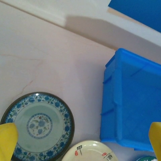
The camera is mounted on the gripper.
**Question:** What forward advance puts the fingertips level with the bin seen at column 110, row 110?
**Answer:** Looks like 17.0cm.

**Question:** What forward advance puts the fingertips level with the teal plate seen at column 38, row 125?
**Answer:** Looks like 14.4cm.

**Question:** can u tell if the bin seen at column 110, row 110 is left or right of gripper
**Answer:** From what I can see, right.

**Question:** For alignment with the teal plate seen at column 38, row 125, would you move the gripper left or right?
**Answer:** I'd say left.

